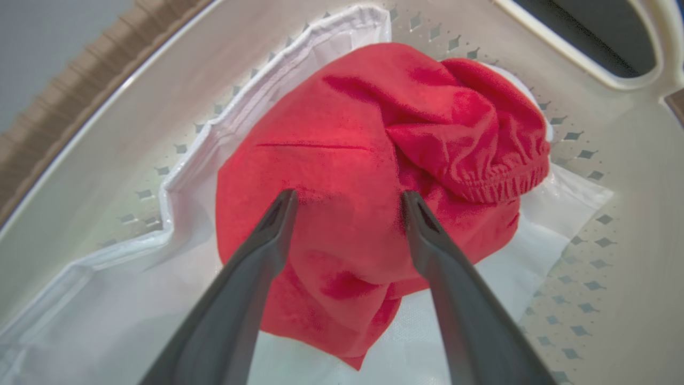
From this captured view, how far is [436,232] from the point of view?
8.3cm

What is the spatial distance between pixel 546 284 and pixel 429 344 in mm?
87

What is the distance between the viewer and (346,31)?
0.140 m

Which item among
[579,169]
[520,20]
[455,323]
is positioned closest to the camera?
[455,323]

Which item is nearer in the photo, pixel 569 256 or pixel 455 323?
pixel 455 323

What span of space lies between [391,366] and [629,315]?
128 millimetres

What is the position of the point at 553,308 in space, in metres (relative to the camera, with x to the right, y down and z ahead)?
(0.129, 0.077, 0.155)

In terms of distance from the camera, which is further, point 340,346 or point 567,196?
point 567,196

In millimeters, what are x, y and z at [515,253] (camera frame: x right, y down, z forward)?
(116, 47, 173)

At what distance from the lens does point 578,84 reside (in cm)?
12.8

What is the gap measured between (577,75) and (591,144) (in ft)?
0.143

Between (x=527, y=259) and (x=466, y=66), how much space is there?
13.2cm

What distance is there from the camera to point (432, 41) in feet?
0.483

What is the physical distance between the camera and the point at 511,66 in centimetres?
14.1

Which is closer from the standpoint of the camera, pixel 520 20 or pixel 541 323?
pixel 520 20

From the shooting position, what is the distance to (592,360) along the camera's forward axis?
12.3cm

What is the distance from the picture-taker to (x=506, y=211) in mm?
142

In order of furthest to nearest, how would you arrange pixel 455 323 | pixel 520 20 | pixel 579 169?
pixel 579 169 > pixel 520 20 > pixel 455 323

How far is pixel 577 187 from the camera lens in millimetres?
160

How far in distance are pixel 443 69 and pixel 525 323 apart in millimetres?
167

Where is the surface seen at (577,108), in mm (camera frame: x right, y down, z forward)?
(127, -40, 137)

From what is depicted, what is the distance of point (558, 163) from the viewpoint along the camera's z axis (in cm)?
16.3
